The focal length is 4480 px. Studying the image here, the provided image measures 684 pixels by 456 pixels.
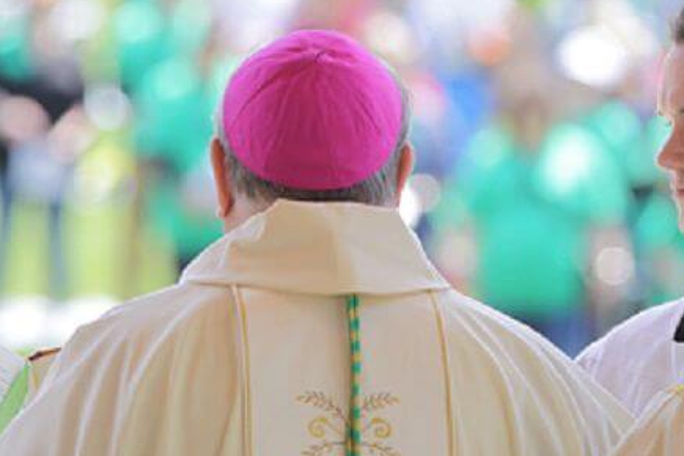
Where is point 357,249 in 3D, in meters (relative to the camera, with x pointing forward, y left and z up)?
(6.80, -0.02, -0.03)

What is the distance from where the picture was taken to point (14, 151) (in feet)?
84.3

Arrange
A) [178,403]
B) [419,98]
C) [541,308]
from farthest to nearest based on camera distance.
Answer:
1. [419,98]
2. [541,308]
3. [178,403]

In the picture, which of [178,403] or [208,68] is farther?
[208,68]

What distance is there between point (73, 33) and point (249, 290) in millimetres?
20029

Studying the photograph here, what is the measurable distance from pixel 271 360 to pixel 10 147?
19.1m

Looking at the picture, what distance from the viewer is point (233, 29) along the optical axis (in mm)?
27116

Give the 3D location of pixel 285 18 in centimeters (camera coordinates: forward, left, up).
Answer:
(2853, 36, 134)

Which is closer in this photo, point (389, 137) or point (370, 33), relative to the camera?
point (389, 137)

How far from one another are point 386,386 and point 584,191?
1661 centimetres

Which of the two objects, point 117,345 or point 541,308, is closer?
point 117,345

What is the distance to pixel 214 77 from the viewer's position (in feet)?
82.5

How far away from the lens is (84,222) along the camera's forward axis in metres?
25.9

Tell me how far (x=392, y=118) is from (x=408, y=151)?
0.48 feet

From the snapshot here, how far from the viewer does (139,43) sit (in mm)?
27436

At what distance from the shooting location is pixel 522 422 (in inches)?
271

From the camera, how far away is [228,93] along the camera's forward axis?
7019mm

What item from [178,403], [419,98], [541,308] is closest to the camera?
[178,403]

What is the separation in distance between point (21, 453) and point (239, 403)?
17.0 inches

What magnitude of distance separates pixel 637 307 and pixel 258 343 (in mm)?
17542

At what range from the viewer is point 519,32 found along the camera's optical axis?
27.7m

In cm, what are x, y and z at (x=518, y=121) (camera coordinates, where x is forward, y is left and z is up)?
(2336, -92, 55)

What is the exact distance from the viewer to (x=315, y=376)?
22.2ft
